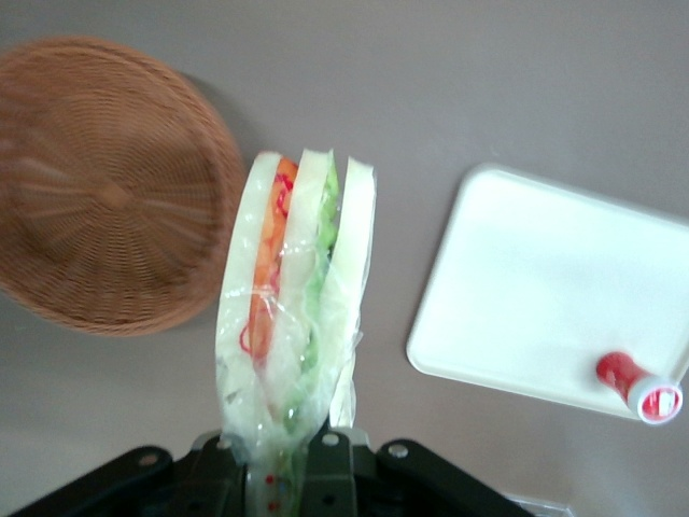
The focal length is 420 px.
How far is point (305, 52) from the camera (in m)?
0.431
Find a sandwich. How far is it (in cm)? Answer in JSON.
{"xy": [291, 301], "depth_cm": 12.2}
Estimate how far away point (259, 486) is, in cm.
10.8
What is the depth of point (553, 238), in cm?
49.9
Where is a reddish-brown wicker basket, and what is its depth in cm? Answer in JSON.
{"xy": [107, 183], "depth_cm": 44.6}
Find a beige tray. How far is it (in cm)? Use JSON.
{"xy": [549, 290], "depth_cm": 51.8}
